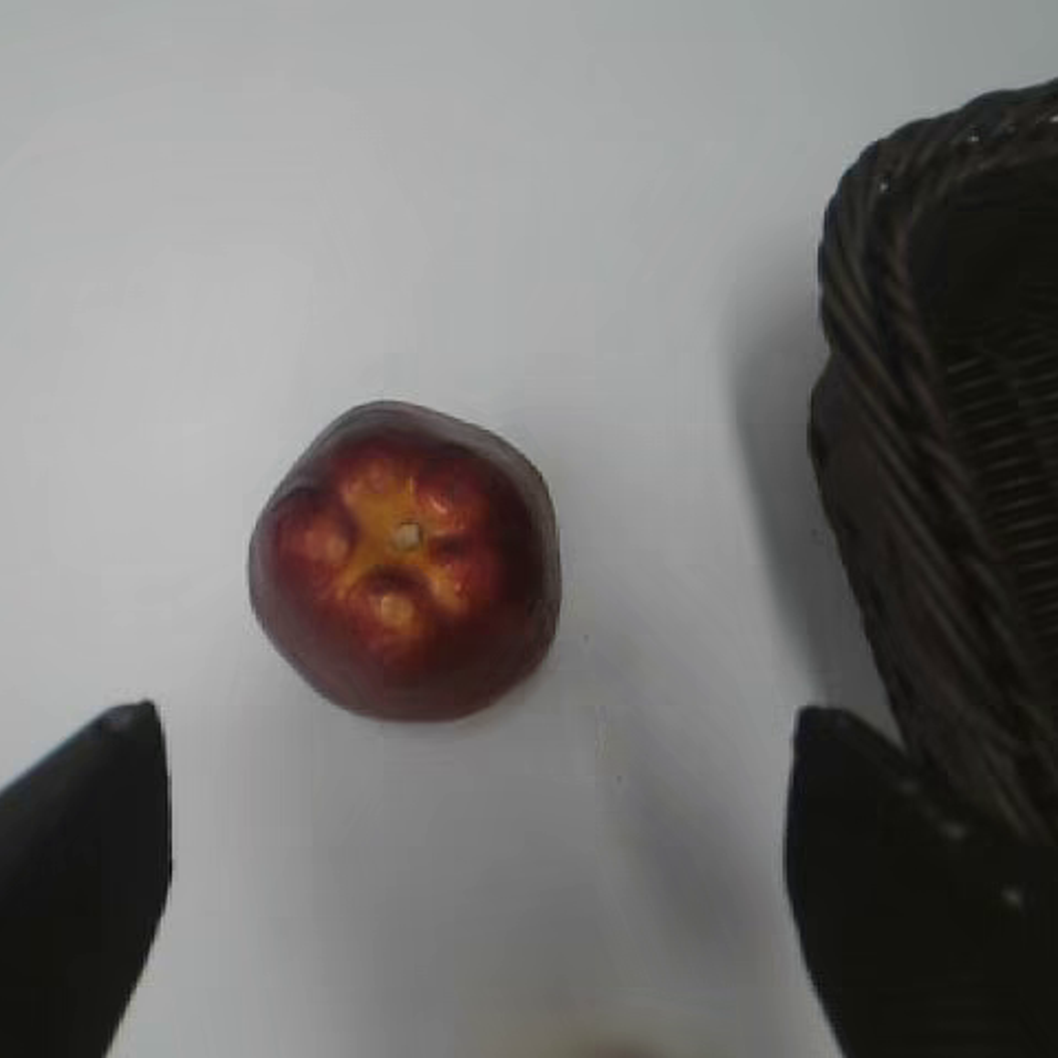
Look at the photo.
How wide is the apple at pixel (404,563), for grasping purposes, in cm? Just about 6.4 centimetres.
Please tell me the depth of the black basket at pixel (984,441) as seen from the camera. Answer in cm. 32.0 centimetres or so.
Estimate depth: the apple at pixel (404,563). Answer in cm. It's about 22.6 centimetres away.
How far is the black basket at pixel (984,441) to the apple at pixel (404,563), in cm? The distance is about 19.2 centimetres.
